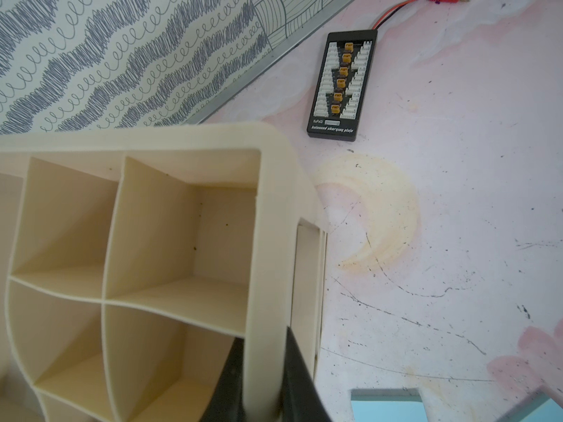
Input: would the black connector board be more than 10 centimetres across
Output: No.
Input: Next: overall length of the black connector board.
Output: 14.7 centimetres.
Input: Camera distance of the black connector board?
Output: 33.2 centimetres.
